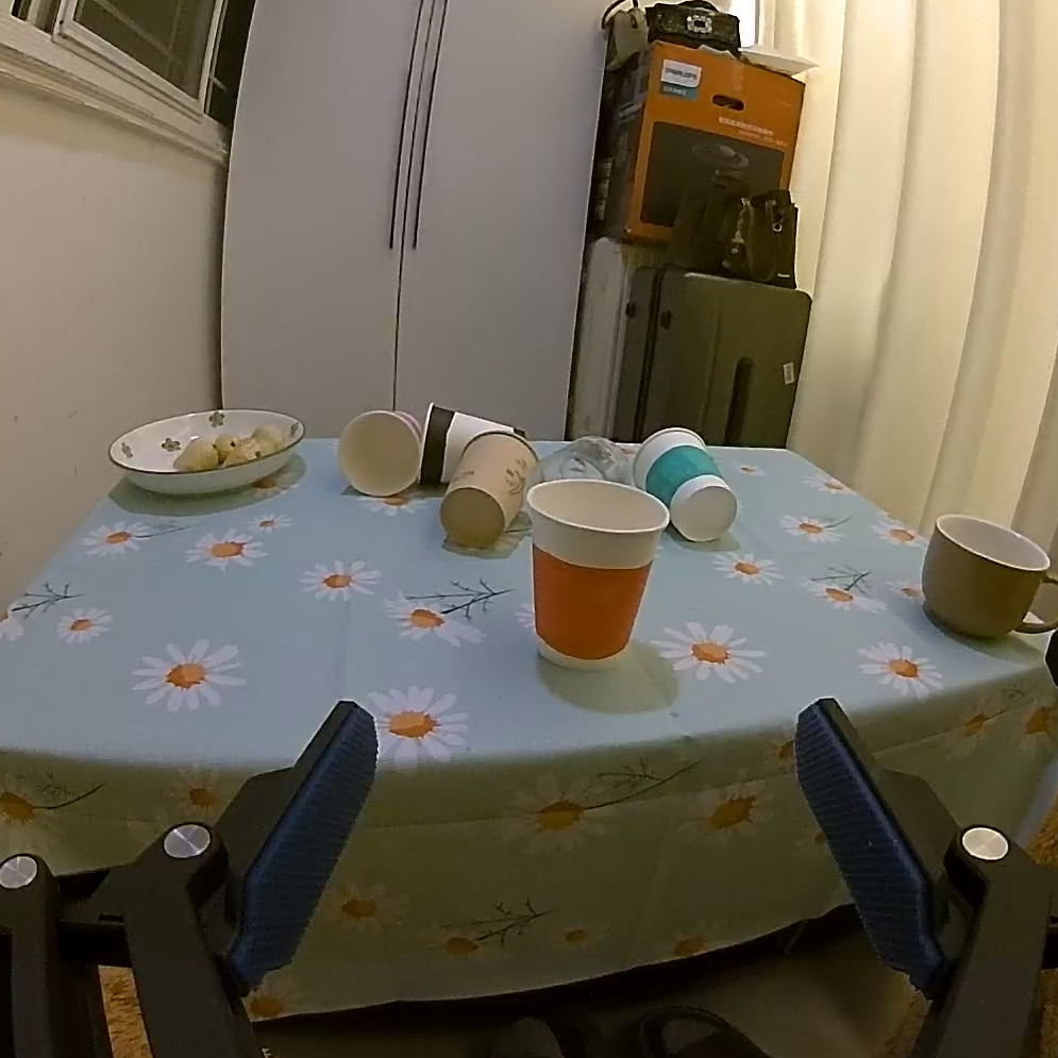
Q1. Which side of the tan mug at (986, 574), left or right from the camera's view, is nearer to the brown paper cup at (489, 484) for a hand to reach in?
1: left
2: right
A1. 1

Q2. From the camera's viewpoint, should the teal-sleeved cup at (672, 465) be moved right or left to close the sideways gap to the tan mug at (986, 574)?
1: left
2: right
A2. 2

Q3. In standard image pixel coordinates, would the check x(the teal-sleeved cup at (672, 465)) > x(the brown paper cup at (489, 484)) pass?
1: yes
2: no
A3. 1

Q4. Does the teal-sleeved cup at (672, 465) miss out on being the more distant of it and the orange paper cup at (595, 532) from the lens?
1: yes
2: no
A4. 2

